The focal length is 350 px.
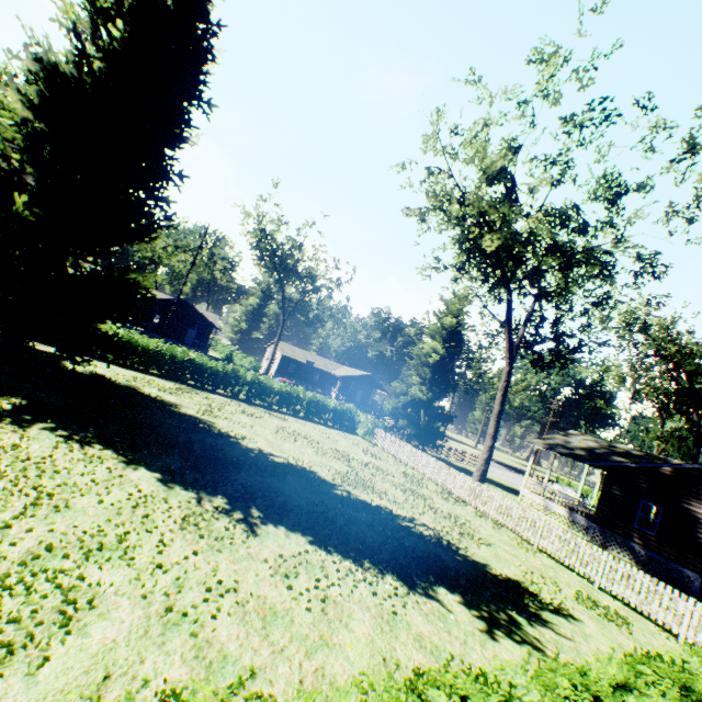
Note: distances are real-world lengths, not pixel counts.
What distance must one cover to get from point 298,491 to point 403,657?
6426 mm

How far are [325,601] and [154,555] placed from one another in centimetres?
320

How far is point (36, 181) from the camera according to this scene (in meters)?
14.4

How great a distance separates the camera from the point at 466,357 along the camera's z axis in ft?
195

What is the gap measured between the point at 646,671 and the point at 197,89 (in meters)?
21.9

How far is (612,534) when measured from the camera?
68.4 ft

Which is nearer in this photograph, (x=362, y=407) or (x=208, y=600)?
(x=208, y=600)

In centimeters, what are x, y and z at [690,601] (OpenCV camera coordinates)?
(1080, 797, 1116)

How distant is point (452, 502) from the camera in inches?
721

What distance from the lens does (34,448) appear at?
27.2ft

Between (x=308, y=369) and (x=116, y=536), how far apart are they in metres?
58.0

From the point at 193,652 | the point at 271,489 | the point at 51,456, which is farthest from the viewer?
the point at 271,489

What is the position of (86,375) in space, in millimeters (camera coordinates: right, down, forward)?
(-12476, 1162, 16531)

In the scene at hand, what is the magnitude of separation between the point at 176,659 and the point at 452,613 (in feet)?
19.6

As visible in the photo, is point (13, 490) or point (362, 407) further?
point (362, 407)

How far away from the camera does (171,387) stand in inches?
829

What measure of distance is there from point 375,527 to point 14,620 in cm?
886

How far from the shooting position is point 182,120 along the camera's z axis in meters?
16.1

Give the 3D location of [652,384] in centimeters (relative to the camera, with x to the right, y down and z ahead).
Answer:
(3238, 360, 3775)

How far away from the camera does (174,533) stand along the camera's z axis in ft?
23.0

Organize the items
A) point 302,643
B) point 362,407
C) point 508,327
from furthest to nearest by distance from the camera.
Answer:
point 362,407, point 508,327, point 302,643

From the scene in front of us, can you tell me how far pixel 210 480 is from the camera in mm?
9977
